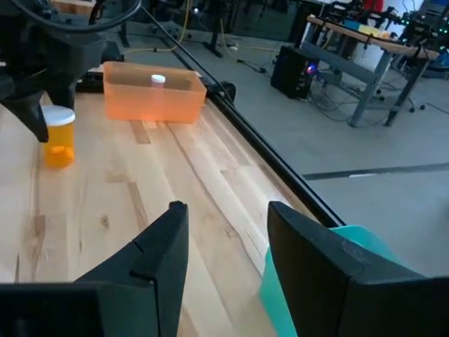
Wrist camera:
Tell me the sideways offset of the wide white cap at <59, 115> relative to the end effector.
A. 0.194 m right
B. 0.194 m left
B

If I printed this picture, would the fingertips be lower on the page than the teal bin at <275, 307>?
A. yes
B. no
B

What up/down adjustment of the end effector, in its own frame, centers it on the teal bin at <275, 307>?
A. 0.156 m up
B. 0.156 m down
B

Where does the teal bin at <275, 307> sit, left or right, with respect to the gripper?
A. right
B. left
A

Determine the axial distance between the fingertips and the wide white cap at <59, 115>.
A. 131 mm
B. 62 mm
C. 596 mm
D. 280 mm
D

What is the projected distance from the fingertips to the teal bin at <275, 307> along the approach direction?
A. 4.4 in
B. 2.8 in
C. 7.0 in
A

